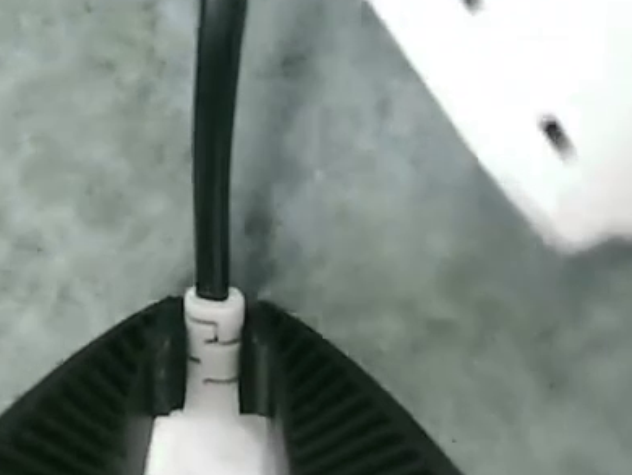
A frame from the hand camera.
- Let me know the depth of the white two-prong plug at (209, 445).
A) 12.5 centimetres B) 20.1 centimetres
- A
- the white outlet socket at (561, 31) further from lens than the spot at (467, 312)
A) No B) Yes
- A
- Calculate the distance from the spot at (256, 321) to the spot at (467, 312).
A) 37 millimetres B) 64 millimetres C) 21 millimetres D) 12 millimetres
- A
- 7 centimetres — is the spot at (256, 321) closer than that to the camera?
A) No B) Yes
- A
